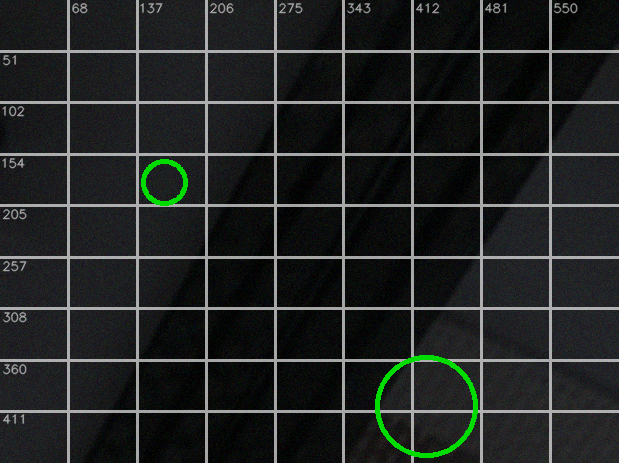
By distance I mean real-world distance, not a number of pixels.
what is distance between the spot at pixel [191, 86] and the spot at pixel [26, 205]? The vector from the spot at pixel [191, 86] to the spot at pixel [26, 205] has a length of 22 mm.
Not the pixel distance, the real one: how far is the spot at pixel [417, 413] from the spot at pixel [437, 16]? The distance from the spot at pixel [417, 413] to the spot at pixel [437, 16] is 45 mm.
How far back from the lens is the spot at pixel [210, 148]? The spot at pixel [210, 148] is at a depth of 107 mm.
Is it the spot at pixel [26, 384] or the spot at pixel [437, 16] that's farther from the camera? Of the spot at pixel [26, 384] and the spot at pixel [437, 16], the one farther from the camera is the spot at pixel [26, 384].
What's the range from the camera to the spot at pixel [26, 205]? The spot at pixel [26, 205] has a depth from the camera of 112 mm.
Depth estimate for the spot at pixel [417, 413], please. Looking through the camera, the spot at pixel [417, 413] is about 115 mm away.
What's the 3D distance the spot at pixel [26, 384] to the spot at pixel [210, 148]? The 3D distance between the spot at pixel [26, 384] and the spot at pixel [210, 148] comes to 36 mm.
